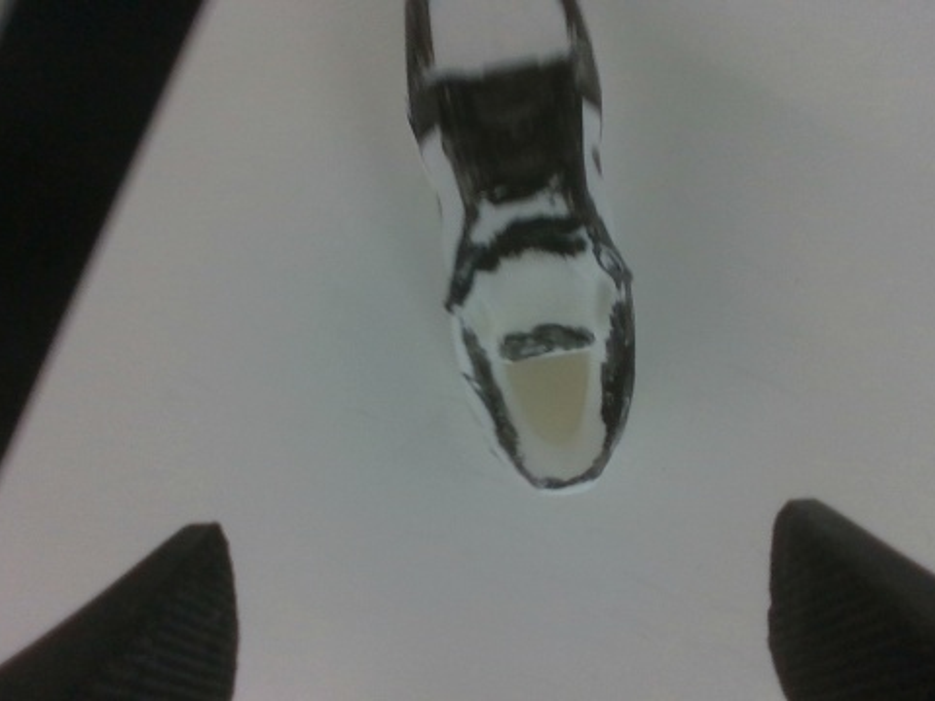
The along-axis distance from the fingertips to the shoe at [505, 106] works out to 0.129 metres.
